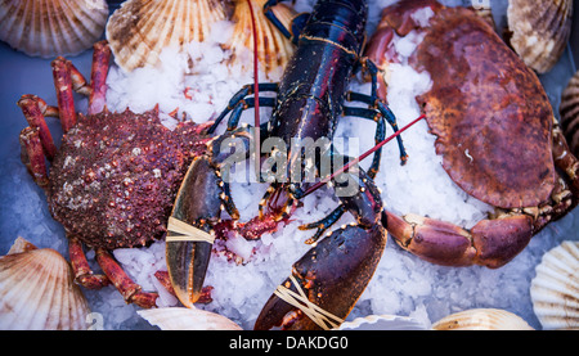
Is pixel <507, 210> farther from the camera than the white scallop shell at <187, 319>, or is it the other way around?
Pixel <507, 210> is further away.
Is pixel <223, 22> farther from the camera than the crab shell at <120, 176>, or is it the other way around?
Pixel <223, 22> is further away.
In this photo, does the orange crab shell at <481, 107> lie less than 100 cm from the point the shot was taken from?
yes
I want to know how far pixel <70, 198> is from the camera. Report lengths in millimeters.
That's 483 mm.
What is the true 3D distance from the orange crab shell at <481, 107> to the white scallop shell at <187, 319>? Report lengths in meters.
Estimated: 0.357 m.
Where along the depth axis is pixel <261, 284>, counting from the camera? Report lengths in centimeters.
Approximately 51.2 cm.
